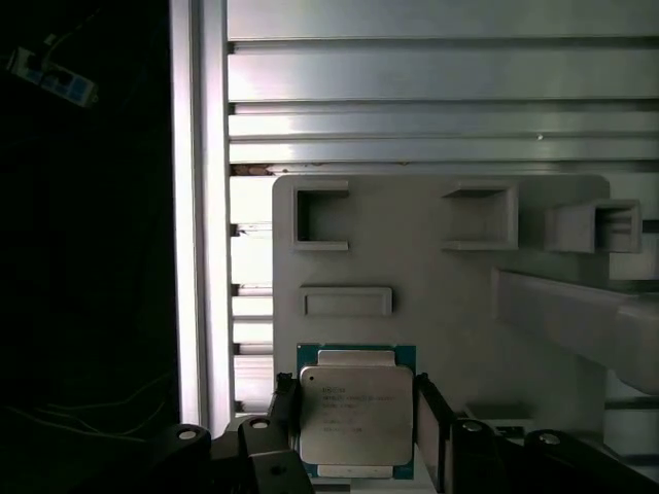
Query: If you stretched a string from the cpu near (355, 413) straight to the grey fixture plate near (463, 310), how long would it be? Reply in plain English.
Result: It's about 5.4 inches.
Query: Verify: the point at (470, 326) has smaller depth from the camera than the cpu near (355, 413).
Result: No.
Query: From where the camera stands, is the point at (34, 56) or the grey fixture plate near (463, 310) closer? Reply in plain English.
Result: The grey fixture plate near (463, 310) is nearer.
Query: Distance of the point at (620, 360) relative to the point at (242, 136)? Reply in plain English.
Result: Close to 9.2 inches.
